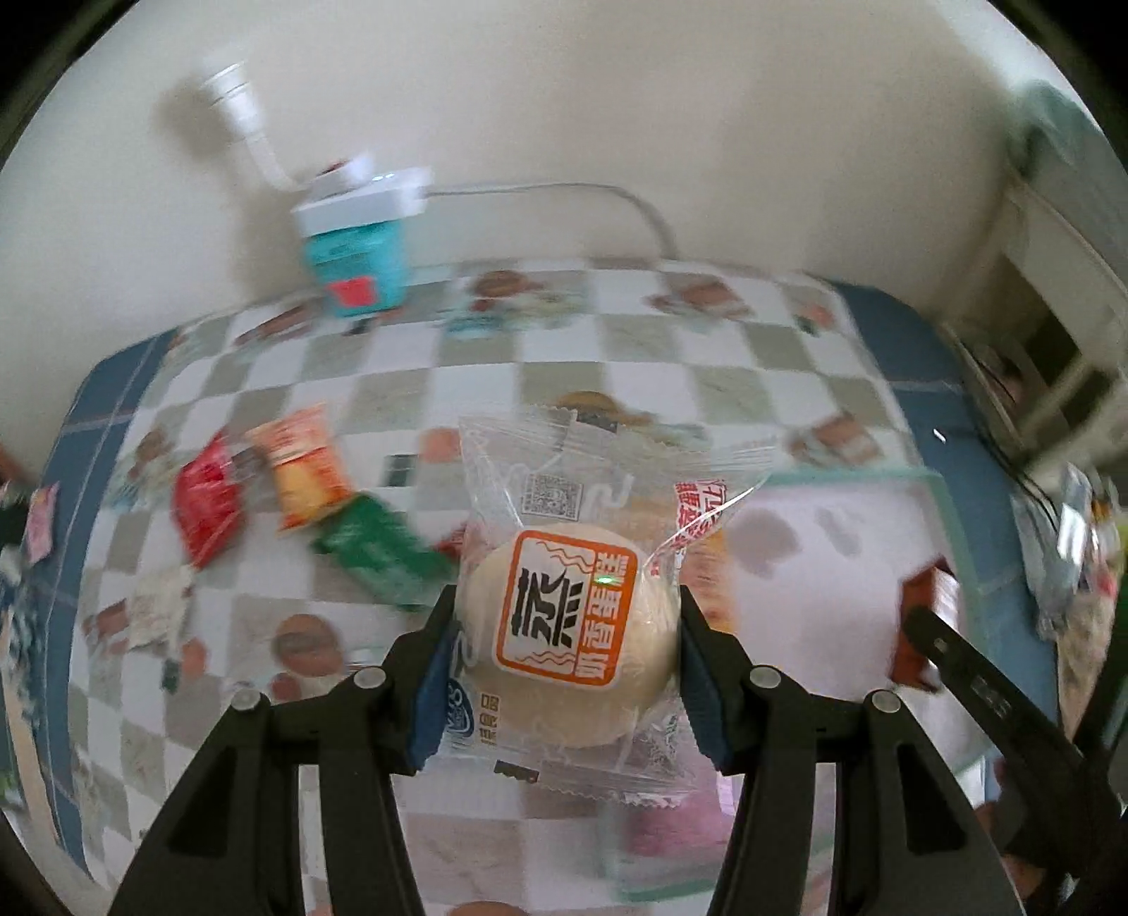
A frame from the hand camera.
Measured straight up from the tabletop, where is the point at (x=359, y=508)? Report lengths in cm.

2.3 cm

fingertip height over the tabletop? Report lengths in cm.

11.1 cm

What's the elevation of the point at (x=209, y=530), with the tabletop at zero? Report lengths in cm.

2.6 cm

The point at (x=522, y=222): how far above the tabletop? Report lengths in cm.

4.1 cm

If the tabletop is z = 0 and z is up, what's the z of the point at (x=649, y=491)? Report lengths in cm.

15.4 cm

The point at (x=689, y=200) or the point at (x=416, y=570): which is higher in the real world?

the point at (x=689, y=200)

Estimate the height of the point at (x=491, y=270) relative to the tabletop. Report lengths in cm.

0.0 cm

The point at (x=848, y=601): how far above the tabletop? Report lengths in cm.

0.0 cm

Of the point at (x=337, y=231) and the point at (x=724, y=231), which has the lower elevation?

the point at (x=724, y=231)

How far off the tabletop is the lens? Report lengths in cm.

24.2 cm

